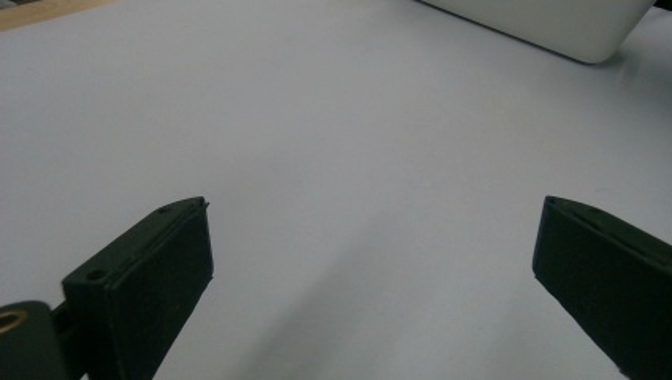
Range to the spot at <623, 105> in millimetres? -> 282
whats closer to the camera the spot at <392, 41> or the spot at <222, 209> -> spot at <222, 209>
Guess how far the spot at <270, 254> is from the lens. Measure in millimetres. -> 168
Which has the larger depth value, the spot at <190, 100> or the spot at <452, 301>? -> spot at <190, 100>
quick q: the spot at <530, 148> under 500 mm from the cam? (yes/no) -> Yes.
Can you measure the spot at <222, 209> to the spot at <530, 148> in millimetres? -> 205
